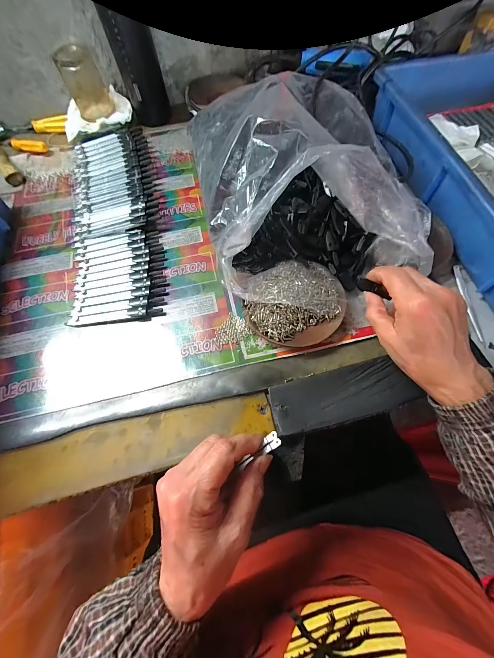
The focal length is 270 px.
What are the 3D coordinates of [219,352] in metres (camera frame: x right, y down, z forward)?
(-0.031, 0.026, 0.297)

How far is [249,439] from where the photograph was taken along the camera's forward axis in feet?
0.67

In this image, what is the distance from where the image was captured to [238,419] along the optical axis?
26.9 cm

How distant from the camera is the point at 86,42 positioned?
1.341ft

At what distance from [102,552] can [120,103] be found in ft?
2.74

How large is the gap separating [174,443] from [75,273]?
25.6 centimetres

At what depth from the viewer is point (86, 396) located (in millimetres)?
290

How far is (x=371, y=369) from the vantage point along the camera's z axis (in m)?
0.28

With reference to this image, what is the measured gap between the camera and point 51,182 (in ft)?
1.39

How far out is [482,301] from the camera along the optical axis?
316 mm

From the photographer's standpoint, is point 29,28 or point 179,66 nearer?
point 29,28

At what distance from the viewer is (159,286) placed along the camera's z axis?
13.10 inches

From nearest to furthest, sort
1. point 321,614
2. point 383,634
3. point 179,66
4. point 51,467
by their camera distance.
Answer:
1. point 383,634
2. point 321,614
3. point 51,467
4. point 179,66

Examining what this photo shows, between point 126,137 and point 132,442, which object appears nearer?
point 132,442

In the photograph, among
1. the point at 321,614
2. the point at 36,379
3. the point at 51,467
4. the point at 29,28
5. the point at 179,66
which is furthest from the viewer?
the point at 179,66

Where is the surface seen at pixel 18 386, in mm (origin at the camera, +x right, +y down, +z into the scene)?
(-251, 63, 292)

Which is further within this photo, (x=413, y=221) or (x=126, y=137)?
(x=126, y=137)

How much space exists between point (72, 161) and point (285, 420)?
0.53 meters

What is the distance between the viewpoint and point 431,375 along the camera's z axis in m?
0.22

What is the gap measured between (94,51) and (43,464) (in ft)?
1.95

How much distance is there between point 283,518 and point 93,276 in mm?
423

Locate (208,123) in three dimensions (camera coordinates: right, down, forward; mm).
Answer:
(-50, -266, 343)

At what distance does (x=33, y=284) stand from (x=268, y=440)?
1.170 feet
